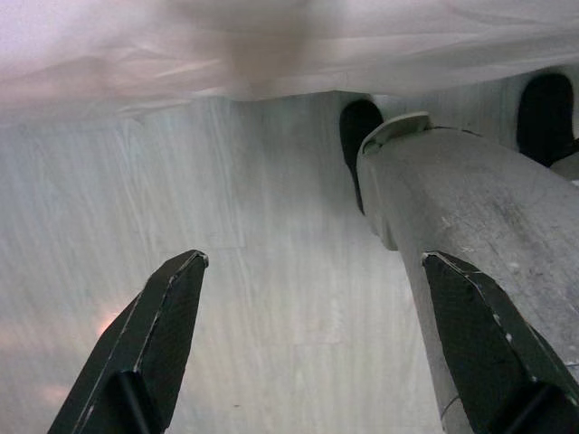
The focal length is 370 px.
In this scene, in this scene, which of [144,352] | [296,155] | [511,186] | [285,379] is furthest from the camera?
[285,379]

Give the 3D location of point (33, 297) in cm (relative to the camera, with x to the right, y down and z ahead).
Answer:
(-52.0, 16.7, 74.8)

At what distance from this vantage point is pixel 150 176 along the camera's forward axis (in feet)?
2.044

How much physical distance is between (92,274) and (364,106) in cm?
58.3

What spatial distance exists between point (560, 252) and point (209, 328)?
695 mm

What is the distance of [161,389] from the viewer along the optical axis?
7.6cm

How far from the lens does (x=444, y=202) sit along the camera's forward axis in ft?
0.481

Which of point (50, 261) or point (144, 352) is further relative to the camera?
point (50, 261)

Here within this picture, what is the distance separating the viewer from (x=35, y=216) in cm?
68.6

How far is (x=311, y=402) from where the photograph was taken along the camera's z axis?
77.5 centimetres

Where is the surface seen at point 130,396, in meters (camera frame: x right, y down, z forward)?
(-0.030, 0.034, 0.069)

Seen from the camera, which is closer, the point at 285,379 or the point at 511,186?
the point at 511,186

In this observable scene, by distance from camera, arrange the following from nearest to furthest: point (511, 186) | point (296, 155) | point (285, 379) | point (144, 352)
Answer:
point (144, 352)
point (511, 186)
point (296, 155)
point (285, 379)

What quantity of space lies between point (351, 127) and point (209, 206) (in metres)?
0.271

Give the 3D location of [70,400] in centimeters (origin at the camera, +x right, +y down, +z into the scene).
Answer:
(-3.7, 3.2, 6.3)

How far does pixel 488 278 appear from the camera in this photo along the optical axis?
0.087 m

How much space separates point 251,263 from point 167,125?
27.5 cm

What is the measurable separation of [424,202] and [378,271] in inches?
20.47

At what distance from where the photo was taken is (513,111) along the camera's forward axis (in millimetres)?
549

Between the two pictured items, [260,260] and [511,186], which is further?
[260,260]

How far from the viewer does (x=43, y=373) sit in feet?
2.763

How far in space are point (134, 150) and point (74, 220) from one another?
0.611ft

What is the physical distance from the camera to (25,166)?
2.105ft
